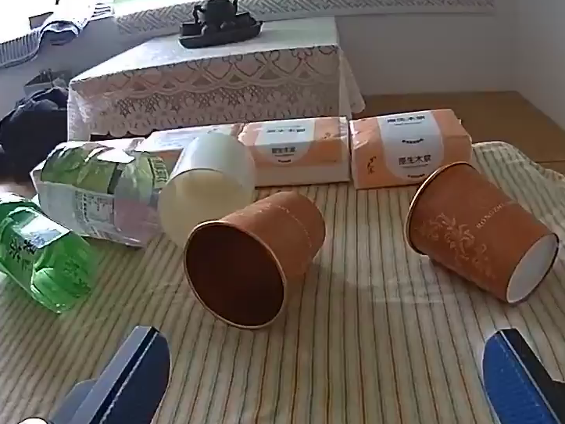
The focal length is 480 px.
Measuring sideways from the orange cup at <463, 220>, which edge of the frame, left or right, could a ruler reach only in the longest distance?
left
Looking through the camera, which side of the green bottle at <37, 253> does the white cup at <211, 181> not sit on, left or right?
left
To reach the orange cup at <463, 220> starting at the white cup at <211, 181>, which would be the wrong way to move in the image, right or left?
left
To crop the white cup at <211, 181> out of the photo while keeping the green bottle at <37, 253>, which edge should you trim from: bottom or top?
top
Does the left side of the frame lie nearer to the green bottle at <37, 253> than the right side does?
yes
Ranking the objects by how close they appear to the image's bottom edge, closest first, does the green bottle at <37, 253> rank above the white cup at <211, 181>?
yes
